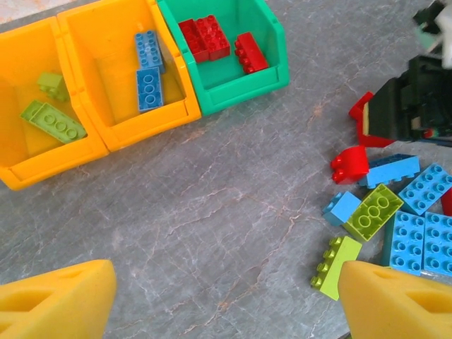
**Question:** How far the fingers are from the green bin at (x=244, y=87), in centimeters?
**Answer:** The gap from the gripper tips to the green bin at (x=244, y=87) is around 28.5 cm.

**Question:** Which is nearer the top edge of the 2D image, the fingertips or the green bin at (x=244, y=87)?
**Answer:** The green bin at (x=244, y=87) is nearer the top of the 2D image than the fingertips.

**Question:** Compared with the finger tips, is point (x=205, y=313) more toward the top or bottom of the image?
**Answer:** Point (x=205, y=313) is nearer the bottom of the image than the finger tips.

